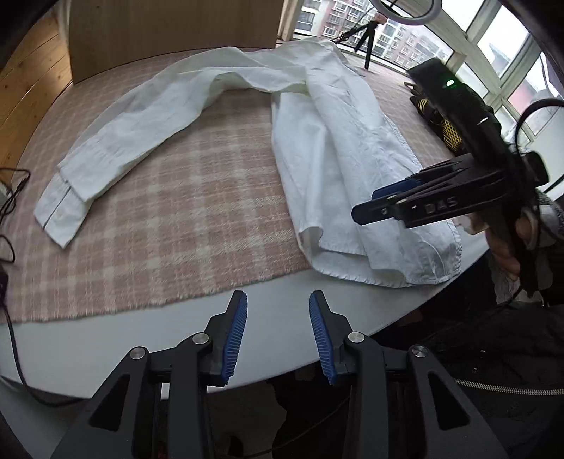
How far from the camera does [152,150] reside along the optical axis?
8.64 inches

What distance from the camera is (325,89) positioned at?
0.29m

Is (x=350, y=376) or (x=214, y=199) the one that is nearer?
(x=350, y=376)

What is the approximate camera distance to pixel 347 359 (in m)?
0.07

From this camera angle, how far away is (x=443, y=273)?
0.23 metres

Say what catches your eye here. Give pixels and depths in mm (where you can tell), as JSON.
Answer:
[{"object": "tripod", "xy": [369, 45]}, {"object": "white table", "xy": [105, 346]}, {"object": "white shirt", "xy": [335, 141], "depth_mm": 252}, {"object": "pink plaid cloth", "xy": [176, 211], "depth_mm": 200}, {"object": "wooden board", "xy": [158, 31]}]

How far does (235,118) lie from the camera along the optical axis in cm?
26.7

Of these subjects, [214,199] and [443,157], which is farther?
[443,157]

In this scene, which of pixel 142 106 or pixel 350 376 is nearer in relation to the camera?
pixel 350 376

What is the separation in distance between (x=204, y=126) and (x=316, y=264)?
0.23m

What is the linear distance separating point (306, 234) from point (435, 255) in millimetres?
182

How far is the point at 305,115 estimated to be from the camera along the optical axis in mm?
277

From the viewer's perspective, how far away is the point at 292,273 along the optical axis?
0.659 feet

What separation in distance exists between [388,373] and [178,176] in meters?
0.25

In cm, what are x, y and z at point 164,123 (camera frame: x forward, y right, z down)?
(24.0, -16.1, -16.2)

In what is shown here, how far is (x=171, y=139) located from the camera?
0.763 feet

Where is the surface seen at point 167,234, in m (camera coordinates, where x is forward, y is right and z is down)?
(0.189, -0.107, -0.005)

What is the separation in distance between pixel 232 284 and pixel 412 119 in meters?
0.57
